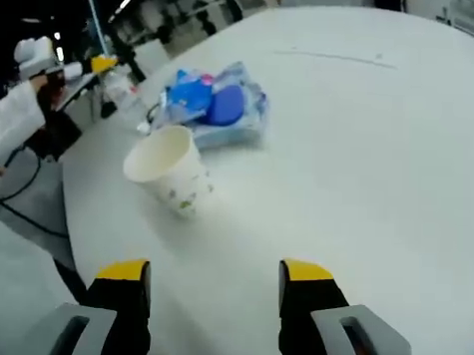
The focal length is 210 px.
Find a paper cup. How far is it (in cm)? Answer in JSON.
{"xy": [188, 187], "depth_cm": 17.7}
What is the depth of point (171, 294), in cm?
16.9
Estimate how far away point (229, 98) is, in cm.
32.9
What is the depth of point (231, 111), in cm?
30.2
